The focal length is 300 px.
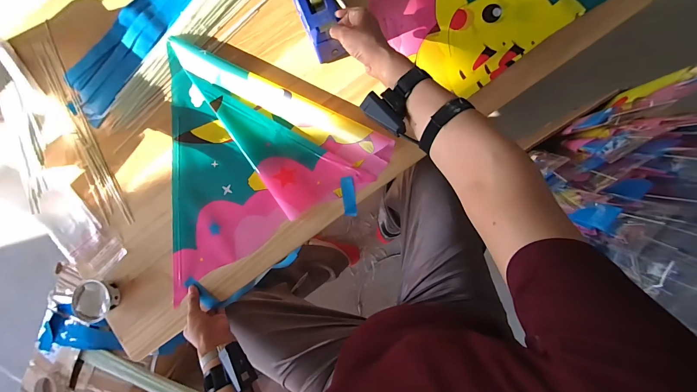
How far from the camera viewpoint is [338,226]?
44.92 inches

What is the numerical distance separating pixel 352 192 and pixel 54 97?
2.335 feet

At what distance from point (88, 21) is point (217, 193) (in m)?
0.500

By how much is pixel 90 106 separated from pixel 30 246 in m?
1.281

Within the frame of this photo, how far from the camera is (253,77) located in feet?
2.001

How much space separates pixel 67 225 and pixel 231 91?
1.503 feet

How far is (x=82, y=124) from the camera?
0.659 meters

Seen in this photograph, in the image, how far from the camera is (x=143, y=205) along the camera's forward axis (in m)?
0.644

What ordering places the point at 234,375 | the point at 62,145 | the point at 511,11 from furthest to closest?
1. the point at 62,145
2. the point at 511,11
3. the point at 234,375

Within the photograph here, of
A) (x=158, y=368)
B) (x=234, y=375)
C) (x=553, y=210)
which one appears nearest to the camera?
(x=553, y=210)

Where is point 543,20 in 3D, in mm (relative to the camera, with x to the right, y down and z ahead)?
(380, -342, 590)

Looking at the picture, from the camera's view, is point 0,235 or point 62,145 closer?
point 62,145

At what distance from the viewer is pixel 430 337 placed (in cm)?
33.0

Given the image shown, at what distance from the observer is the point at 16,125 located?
615mm

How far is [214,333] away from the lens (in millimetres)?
551

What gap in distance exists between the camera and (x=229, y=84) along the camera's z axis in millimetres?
632

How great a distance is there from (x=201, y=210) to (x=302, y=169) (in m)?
0.228

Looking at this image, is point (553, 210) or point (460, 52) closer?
point (553, 210)

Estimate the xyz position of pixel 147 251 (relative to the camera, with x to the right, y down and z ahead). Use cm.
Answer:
(-43.0, 12.0, 64.6)

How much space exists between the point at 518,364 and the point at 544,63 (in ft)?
1.927

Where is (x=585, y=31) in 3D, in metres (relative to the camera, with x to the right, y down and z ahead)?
(0.450, -0.312, 0.575)

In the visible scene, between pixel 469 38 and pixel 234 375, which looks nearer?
pixel 234 375

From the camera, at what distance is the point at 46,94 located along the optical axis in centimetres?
67.6
